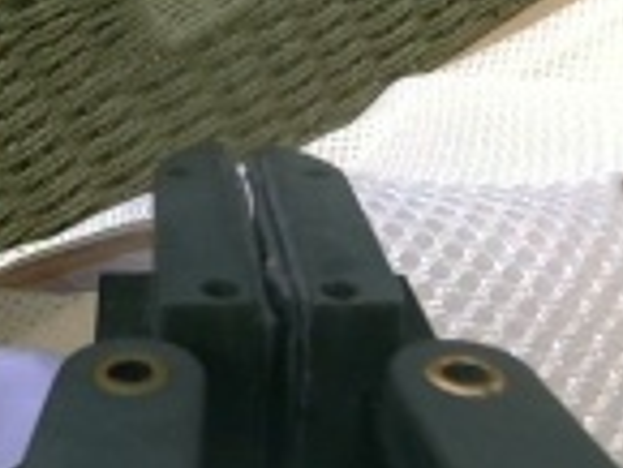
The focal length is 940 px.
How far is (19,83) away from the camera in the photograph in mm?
300

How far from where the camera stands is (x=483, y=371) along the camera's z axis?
0.077 metres

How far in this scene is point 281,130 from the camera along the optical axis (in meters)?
0.364

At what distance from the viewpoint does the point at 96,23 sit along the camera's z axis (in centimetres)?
30.7

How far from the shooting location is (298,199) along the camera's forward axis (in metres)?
0.097

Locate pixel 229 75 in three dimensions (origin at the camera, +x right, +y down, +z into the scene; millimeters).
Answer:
(-31, -59, 344)

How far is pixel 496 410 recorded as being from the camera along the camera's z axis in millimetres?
71

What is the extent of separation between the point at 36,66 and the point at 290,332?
0.245 m

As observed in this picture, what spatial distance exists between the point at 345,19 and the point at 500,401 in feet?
0.996

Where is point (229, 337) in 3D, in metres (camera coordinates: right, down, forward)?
(-0.007, 0.009, 0.080)

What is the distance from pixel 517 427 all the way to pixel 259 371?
0.073ft

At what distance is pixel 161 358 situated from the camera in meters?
0.073

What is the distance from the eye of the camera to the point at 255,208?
0.100 meters

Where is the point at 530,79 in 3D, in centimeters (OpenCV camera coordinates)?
(8.0, -5.9, 36.6)

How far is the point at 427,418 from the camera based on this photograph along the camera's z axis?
7.0 cm
